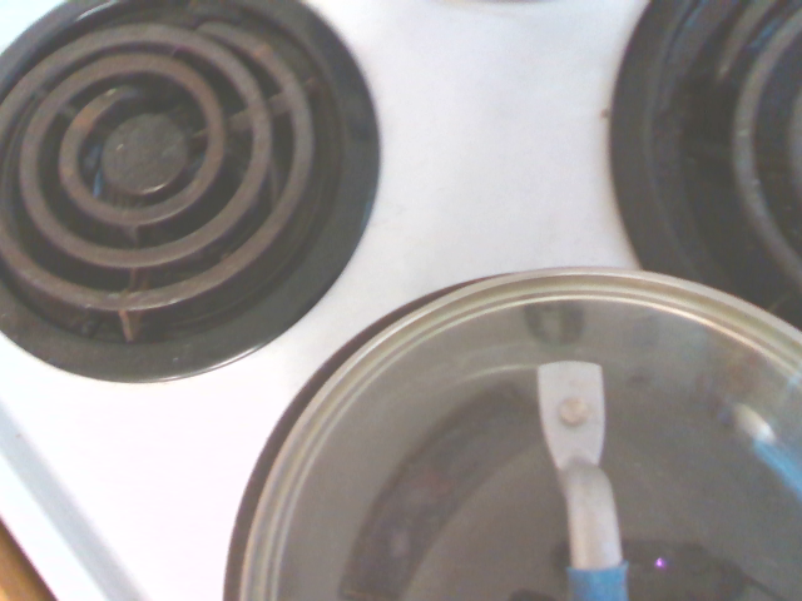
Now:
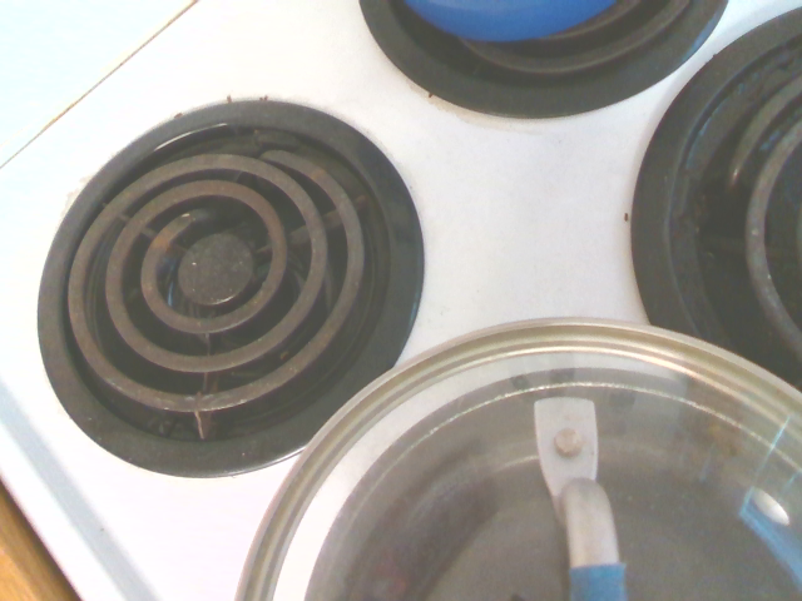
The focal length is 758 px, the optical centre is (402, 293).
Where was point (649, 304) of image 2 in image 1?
[627, 210]
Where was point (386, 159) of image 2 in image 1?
[342, 38]
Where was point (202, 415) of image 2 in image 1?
[129, 314]
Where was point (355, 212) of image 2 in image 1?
[305, 96]
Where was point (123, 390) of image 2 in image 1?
[39, 284]
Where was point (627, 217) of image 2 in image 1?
[605, 113]
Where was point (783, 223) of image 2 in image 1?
[771, 125]
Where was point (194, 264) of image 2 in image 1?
[120, 148]
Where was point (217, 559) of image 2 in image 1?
[144, 469]
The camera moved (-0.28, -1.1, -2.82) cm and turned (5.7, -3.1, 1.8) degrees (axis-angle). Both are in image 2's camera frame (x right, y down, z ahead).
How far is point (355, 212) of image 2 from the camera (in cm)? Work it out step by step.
In image 1: (305, 96)
Lens distortion: small
With the camera's turn undone = (305, 96) rotated by (-5.7, 3.1, -1.8) degrees = (343, 178)
Disparity in y = 178 - 212 = -34 px
Pixels from centre = 178 - 293 = -115 px
Depth = (focal length · move down - pixels from centre · move ahead) / disparity = (758 · (-1.1) - (-115) · (-2.82)) / (-34) = (-833.8 - 324.3) / (-34) = -1158.1 / (-34) = 34.1 cm
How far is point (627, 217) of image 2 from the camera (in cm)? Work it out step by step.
In image 1: (605, 113)
Lens distortion: small
With the camera's turn undone = (605, 113) rotated by (-5.7, 3.1, -1.8) degrees = (641, 182)
Disparity in y = 182 - 217 = -35 px
Pixels from centre = 182 - 293 = -111 px
Depth = (focal length · move down - pixels from centre · move ahead) / disparity = (758 · (-1.1) - (-111) · (-2.82)) / (-35) = (-833.8 - 313.02) / (-35) = -1146.82 / (-35) = 32.8 cm
